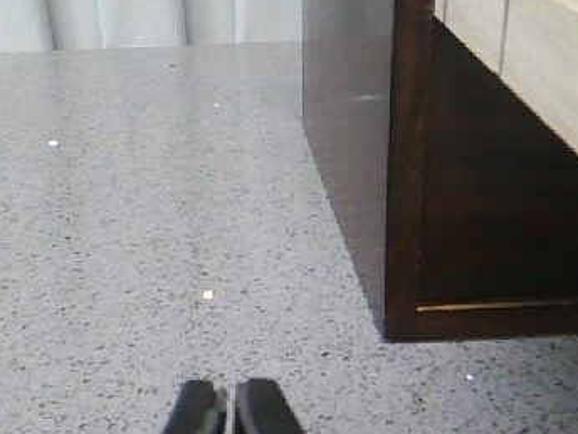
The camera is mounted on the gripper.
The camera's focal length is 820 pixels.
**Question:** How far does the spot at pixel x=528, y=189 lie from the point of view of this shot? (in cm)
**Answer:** 28.0 cm

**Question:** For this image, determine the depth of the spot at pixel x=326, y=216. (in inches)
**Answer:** 15.9 in

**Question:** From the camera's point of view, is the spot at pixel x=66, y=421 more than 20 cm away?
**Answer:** yes

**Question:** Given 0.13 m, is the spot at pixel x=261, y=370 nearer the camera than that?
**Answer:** no

